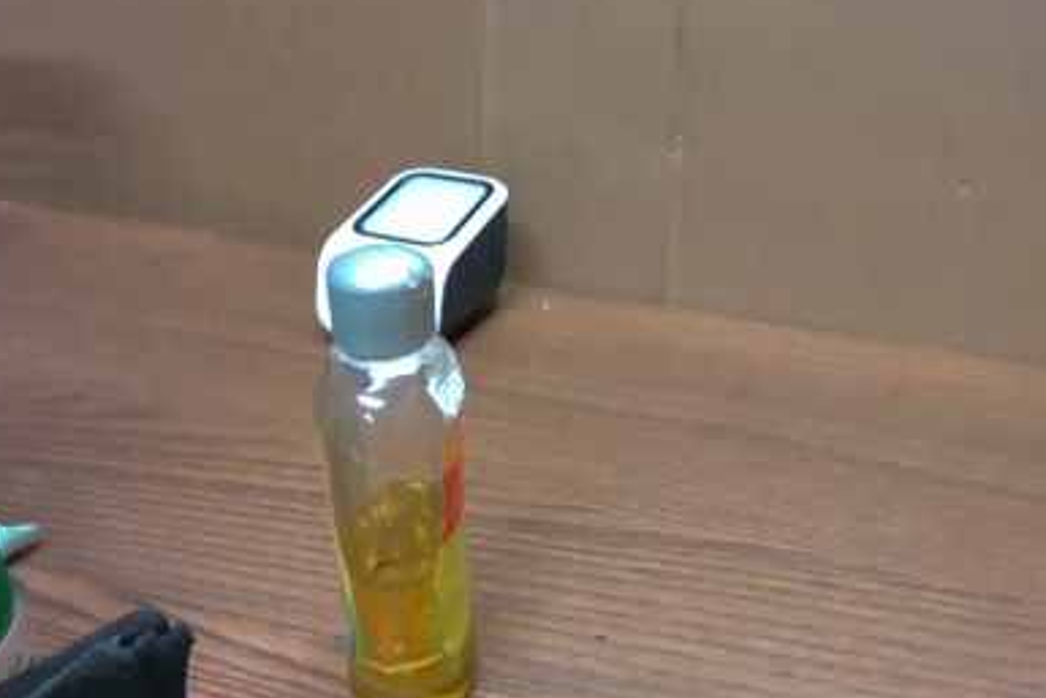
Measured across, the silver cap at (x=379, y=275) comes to 2.9 centimetres.
